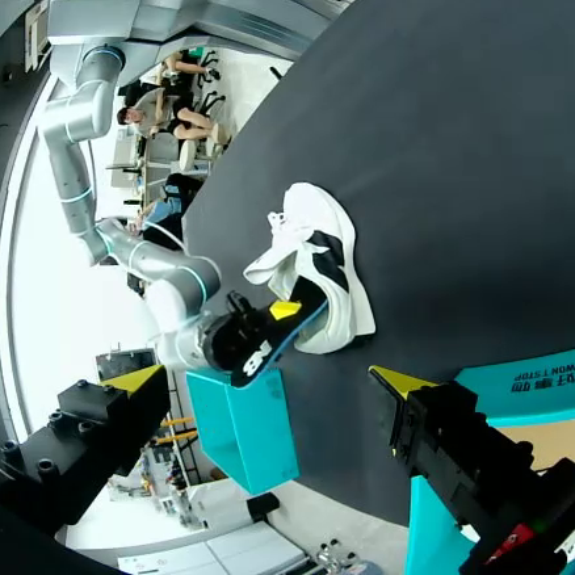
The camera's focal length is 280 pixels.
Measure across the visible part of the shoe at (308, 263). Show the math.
Physical size ≈ 24.1 cm
Endpoints: (273, 214), (361, 335)
Size in pixels = √((361 - 273)² + (335 - 214)²) = 150 px
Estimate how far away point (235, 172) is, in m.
0.78
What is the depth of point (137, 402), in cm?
7.3
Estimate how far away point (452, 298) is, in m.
0.29
